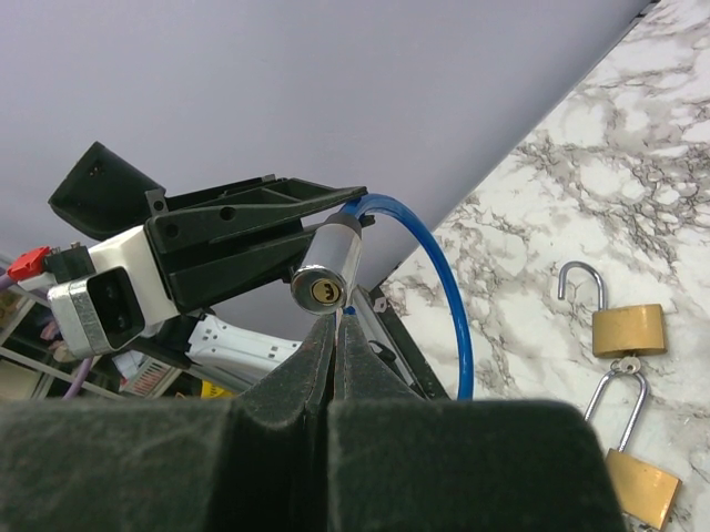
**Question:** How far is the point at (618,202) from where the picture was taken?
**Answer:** About 551 mm.

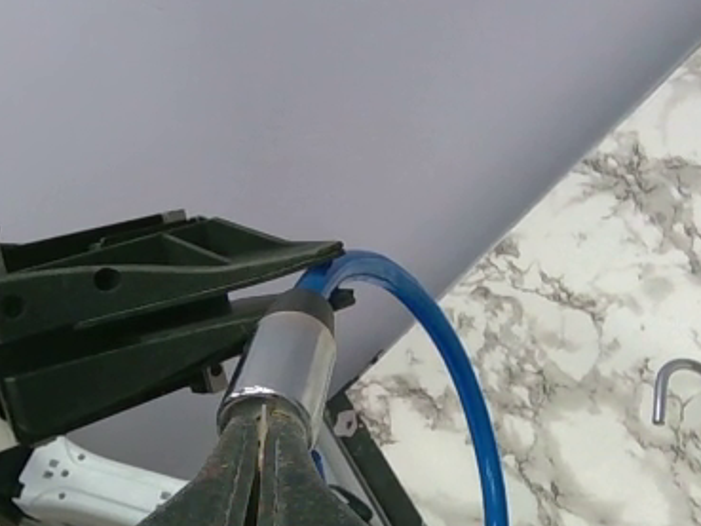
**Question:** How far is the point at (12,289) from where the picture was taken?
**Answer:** About 242 mm.

